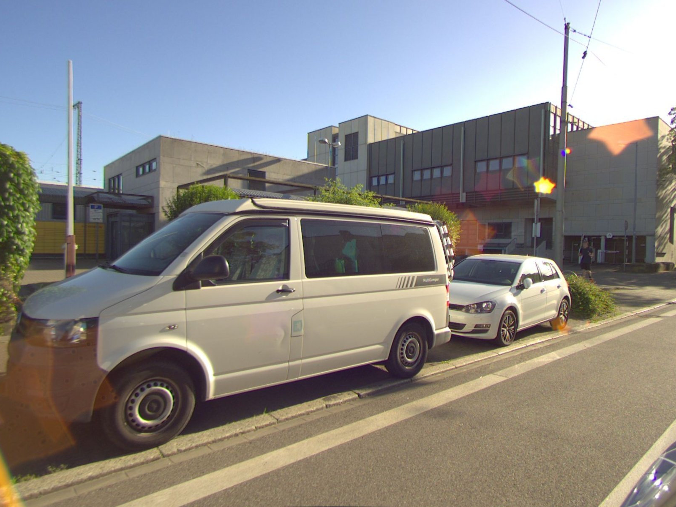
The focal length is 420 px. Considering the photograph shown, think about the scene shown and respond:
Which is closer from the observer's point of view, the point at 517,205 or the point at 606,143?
the point at 606,143

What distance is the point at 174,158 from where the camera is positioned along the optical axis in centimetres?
2275

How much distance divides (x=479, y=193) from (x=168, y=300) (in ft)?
134

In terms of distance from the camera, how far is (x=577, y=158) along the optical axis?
123ft

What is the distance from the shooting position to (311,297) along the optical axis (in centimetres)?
414

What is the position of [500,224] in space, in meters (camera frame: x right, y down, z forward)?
(17.98, -3.14, 46.63)

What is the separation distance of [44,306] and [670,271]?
107 ft

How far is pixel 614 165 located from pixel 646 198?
361 centimetres

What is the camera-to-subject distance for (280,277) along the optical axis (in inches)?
155

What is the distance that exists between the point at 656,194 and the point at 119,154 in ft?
135

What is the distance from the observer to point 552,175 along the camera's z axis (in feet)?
128

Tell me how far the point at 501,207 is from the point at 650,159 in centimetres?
1274

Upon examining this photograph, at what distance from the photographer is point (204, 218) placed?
3.83 m

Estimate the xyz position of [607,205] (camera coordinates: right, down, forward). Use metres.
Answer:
(22.84, -3.92, 35.77)

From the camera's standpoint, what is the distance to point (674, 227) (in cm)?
3829

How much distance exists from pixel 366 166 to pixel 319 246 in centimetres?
4842

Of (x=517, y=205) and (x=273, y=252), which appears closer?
(x=273, y=252)

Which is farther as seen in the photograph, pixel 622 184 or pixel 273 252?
pixel 622 184

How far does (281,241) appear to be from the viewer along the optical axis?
4254 millimetres

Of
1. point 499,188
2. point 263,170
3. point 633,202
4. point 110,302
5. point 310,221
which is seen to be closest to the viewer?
point 110,302

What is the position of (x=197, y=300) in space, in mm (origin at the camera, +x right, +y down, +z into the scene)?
(-1152, 366, 3423)

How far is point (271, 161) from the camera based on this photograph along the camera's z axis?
2675cm

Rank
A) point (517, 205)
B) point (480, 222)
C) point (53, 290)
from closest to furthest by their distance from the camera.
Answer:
1. point (53, 290)
2. point (517, 205)
3. point (480, 222)
